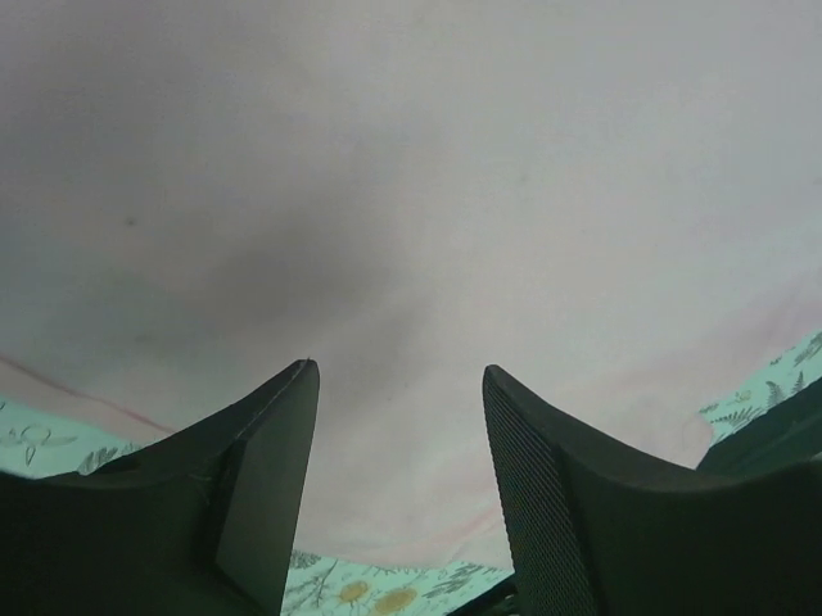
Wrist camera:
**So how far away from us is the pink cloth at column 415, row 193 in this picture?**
161 millimetres

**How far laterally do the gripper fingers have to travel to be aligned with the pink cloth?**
6 millimetres to the right

